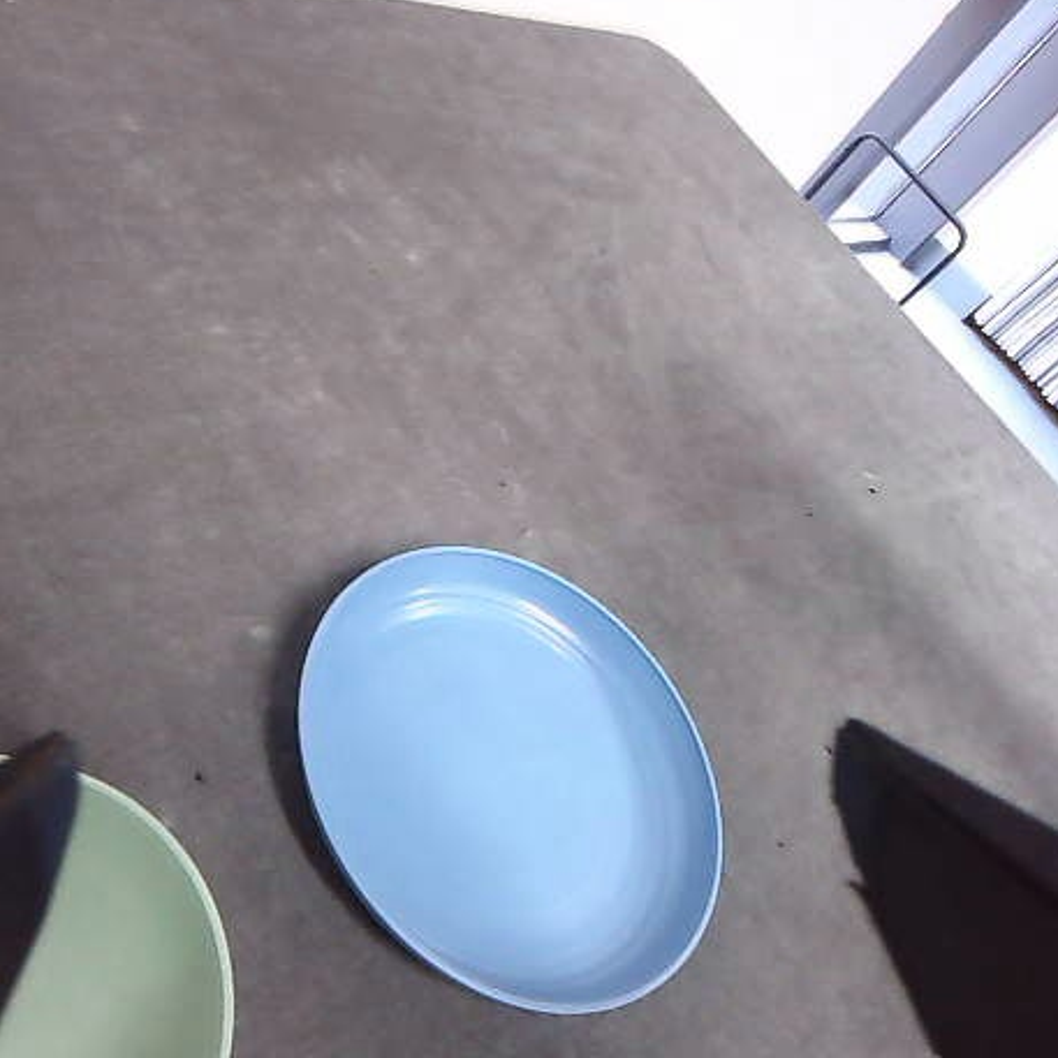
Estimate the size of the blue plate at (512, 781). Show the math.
Physical size ≈ 19.7 cm
Edges: (370, 570), (650, 990)
Size in pixels = √((650 − 370)² + (990 − 570)²) = 505 px
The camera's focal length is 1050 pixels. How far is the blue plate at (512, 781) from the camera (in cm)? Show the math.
Depth = focal length × physical size / size in pixels = 1050 × 19.7 / 505 = 41.0 cm
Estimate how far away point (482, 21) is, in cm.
91.3
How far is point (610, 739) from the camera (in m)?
0.483
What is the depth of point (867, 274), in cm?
100.1
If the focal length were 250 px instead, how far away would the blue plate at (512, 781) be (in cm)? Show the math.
Depth = focal length × physical size / size in pixels = 250 × 19.7 / 505 = 9.8 cm
